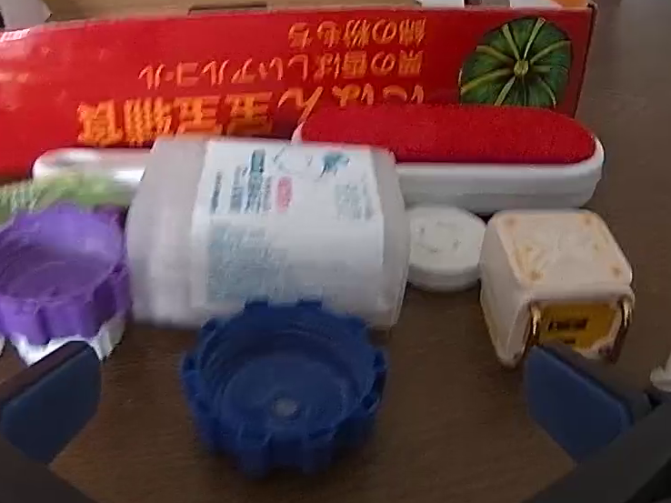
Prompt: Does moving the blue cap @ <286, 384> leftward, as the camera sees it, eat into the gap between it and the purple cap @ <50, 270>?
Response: yes

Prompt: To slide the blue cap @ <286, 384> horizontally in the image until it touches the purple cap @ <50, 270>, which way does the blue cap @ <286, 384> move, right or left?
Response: left

